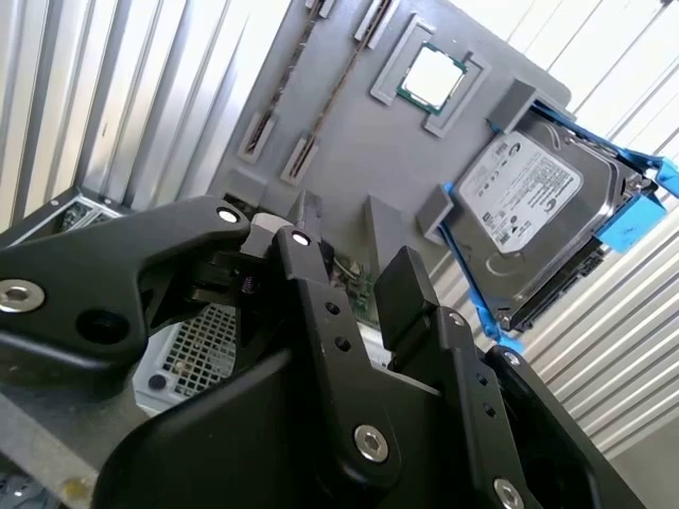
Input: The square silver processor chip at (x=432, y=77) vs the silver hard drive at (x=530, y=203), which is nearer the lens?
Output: the silver hard drive
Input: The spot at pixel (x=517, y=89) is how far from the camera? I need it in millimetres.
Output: around 291 millimetres
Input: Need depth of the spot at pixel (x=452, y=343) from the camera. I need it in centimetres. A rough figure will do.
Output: around 11 centimetres
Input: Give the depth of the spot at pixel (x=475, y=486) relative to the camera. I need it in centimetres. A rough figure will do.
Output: around 7 centimetres
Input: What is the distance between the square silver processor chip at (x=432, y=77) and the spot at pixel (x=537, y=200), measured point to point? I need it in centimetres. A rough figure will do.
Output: around 12 centimetres
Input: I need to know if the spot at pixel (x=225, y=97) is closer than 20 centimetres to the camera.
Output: no
